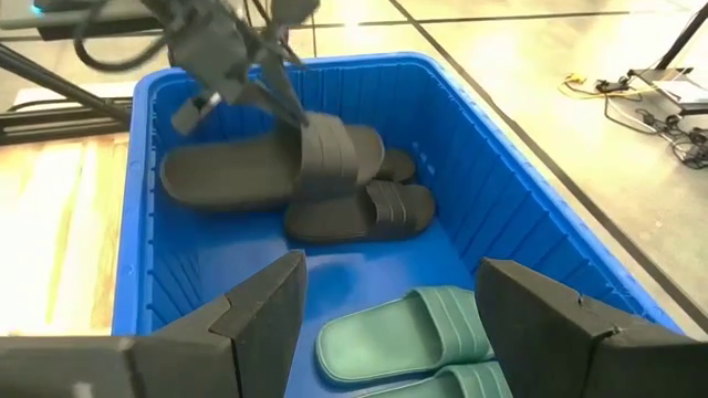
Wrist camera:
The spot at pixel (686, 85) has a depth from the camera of 2689 millimeters.
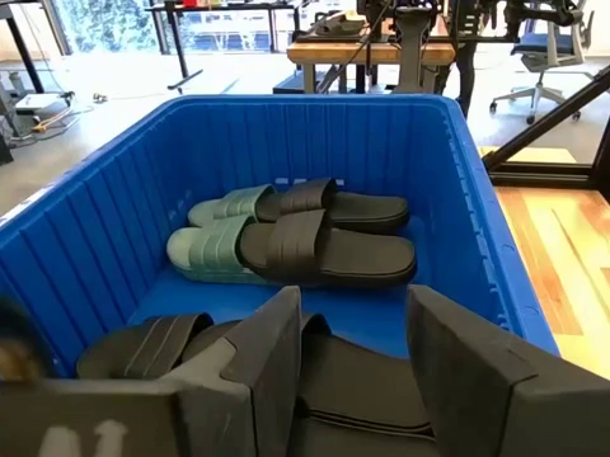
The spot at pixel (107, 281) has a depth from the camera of 500 millimeters.
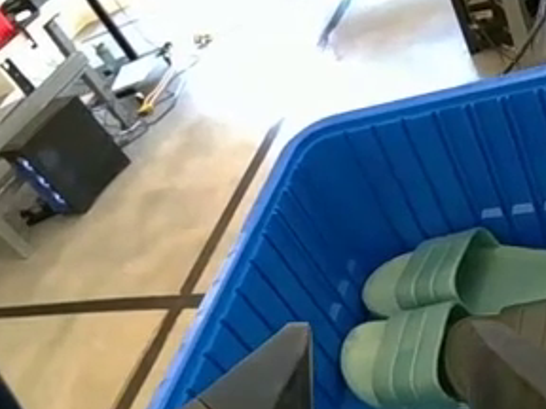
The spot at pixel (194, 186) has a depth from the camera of 3206 millimeters.
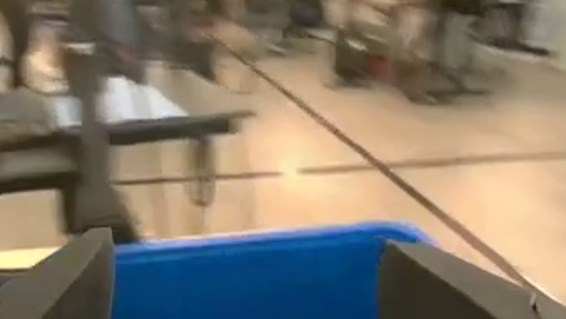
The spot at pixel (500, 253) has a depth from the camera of 2738 millimeters.
